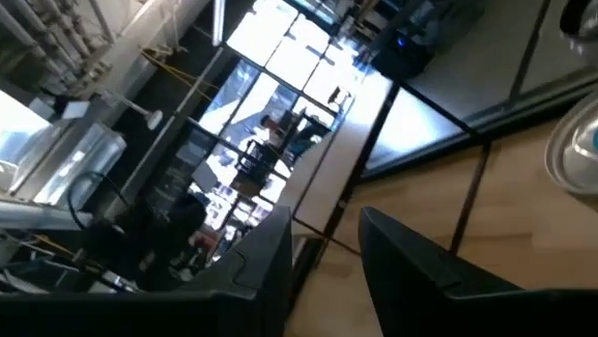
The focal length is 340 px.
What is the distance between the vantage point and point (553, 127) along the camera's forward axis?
0.31 m

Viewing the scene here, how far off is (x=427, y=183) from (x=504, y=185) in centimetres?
12.5

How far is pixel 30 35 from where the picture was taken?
98.00 inches

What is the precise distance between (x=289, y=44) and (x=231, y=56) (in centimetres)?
61.4

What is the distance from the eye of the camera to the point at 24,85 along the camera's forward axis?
2.57 metres

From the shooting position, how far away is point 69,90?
294.1 centimetres

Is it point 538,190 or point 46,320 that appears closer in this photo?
point 46,320

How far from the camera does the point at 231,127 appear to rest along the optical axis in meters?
3.41

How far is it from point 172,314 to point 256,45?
372.1 cm

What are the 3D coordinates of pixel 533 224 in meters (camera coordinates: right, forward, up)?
(0.192, 0.274, -0.046)

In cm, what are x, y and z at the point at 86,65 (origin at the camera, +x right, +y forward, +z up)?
(-190.7, 302.2, 92.0)

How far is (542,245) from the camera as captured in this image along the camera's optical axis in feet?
0.84

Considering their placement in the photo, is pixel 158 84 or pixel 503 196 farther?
pixel 158 84

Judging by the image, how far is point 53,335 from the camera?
3.5 centimetres

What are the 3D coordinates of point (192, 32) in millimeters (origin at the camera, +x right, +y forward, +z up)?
(-1130, 3571, 1436)

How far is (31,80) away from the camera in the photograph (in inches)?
102.66

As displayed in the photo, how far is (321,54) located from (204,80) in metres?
1.24

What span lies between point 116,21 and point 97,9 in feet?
0.77

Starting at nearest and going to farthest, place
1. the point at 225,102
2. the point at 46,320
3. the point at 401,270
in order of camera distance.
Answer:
the point at 46,320 < the point at 401,270 < the point at 225,102

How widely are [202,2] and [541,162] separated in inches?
153.46

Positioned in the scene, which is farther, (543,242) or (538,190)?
(538,190)

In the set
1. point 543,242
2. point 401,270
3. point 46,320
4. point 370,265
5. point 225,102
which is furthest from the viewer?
point 225,102

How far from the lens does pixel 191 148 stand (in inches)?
134.40
